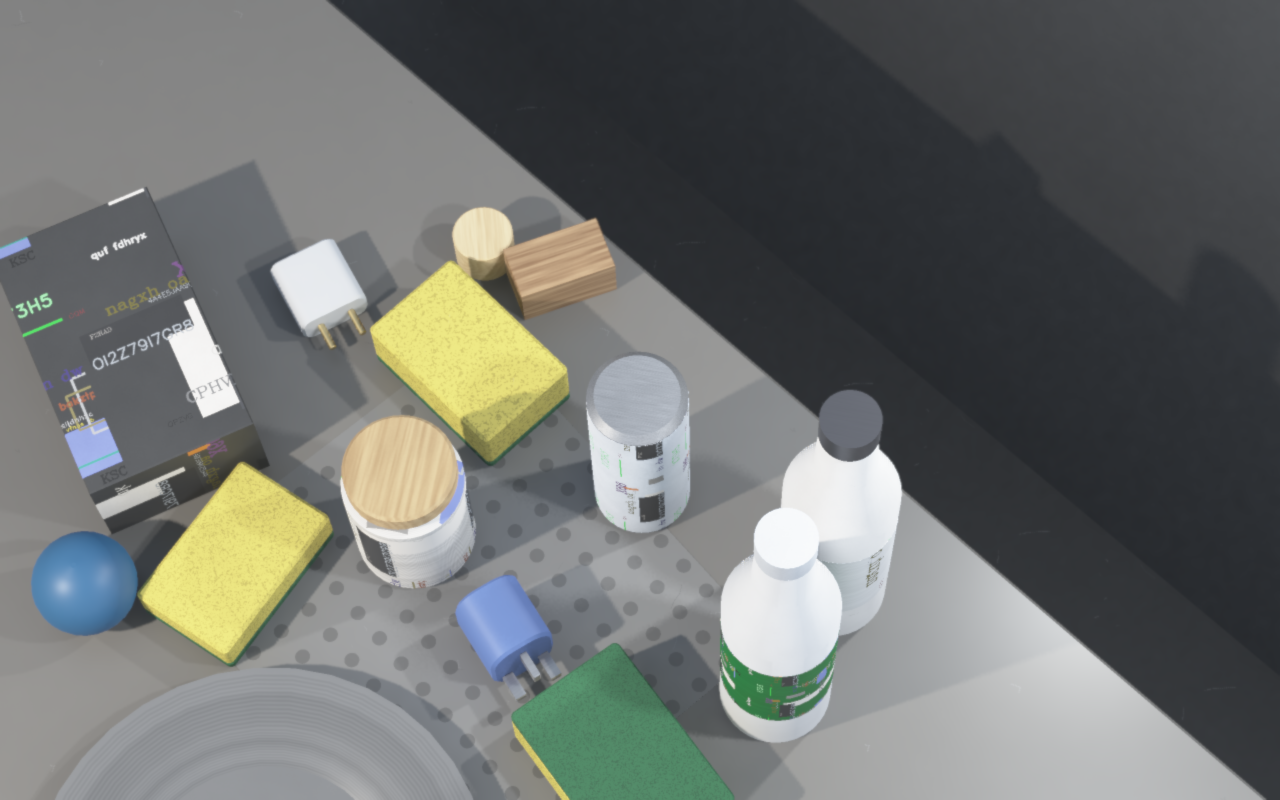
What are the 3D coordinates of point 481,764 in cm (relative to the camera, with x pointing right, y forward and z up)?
(-8.5, 146.7, -19.6)

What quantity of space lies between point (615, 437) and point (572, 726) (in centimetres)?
16.0

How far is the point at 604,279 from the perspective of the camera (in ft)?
5.12

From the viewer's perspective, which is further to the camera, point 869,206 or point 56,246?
point 869,206

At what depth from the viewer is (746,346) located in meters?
2.30

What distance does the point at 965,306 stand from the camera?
2.11 metres

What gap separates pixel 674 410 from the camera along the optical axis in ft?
4.60

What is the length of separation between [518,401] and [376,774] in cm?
21.8

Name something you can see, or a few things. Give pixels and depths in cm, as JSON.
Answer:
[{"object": "can", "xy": [639, 441], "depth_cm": 139.8}, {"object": "jar", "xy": [408, 501], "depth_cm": 141.9}]

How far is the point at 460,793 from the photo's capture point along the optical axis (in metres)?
1.45

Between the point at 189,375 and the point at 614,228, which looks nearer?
the point at 189,375

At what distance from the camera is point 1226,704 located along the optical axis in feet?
7.09

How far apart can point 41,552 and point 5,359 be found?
122mm

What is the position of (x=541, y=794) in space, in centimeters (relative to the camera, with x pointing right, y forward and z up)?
(-5.3, 146.0, -21.1)

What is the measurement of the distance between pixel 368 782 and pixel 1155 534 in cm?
89.3

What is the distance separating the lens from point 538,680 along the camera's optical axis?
148.6 centimetres

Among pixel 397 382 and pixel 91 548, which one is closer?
pixel 91 548

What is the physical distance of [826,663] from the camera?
137.9cm
